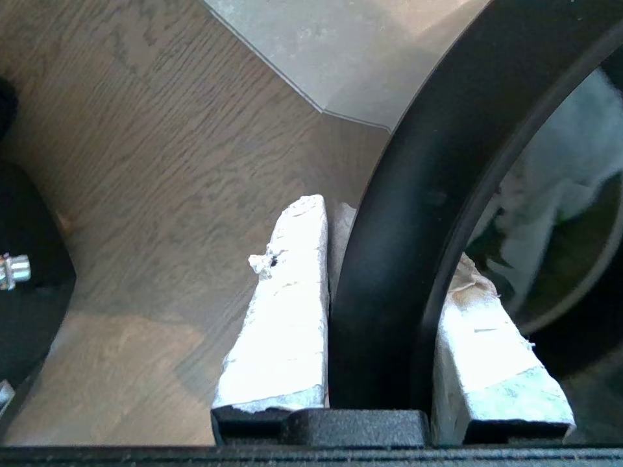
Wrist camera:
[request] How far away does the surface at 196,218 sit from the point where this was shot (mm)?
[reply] 615 millimetres
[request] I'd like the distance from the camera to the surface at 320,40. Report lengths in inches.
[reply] 21.6 inches
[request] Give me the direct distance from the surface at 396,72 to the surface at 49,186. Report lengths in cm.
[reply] 52.5 centimetres
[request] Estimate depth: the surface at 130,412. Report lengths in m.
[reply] 0.685 metres
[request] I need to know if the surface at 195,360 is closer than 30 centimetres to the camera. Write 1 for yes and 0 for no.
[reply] 0
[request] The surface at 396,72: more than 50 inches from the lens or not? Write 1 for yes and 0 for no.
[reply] 0
